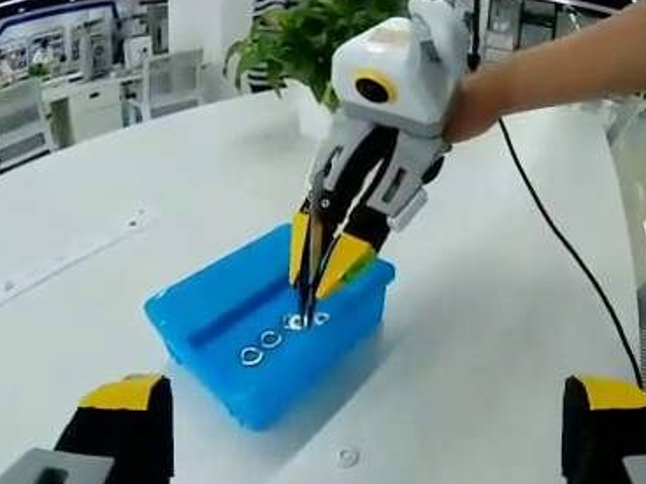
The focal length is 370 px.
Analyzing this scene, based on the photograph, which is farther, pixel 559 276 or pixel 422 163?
pixel 559 276

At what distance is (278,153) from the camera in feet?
2.276

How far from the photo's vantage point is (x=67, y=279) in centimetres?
35.6

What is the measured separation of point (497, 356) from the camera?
0.888 ft

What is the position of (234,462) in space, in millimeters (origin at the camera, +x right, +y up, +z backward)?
(-61, -142, -205)

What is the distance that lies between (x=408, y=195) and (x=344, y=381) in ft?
0.470

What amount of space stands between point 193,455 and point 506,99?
342mm

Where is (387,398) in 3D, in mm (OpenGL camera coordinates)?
(43, -114, -248)

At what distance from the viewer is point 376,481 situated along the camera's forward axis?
7.59 inches

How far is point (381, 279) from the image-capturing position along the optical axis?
0.287 meters

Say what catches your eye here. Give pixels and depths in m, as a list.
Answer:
- washers (271, 339): 0.298 m

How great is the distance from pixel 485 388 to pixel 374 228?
0.150m

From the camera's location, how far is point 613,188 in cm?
56.8

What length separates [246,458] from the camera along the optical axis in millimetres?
208

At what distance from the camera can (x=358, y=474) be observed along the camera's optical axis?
198mm

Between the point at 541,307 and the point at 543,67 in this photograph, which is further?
the point at 541,307

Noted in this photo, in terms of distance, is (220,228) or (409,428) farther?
(220,228)

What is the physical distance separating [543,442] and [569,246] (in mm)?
296
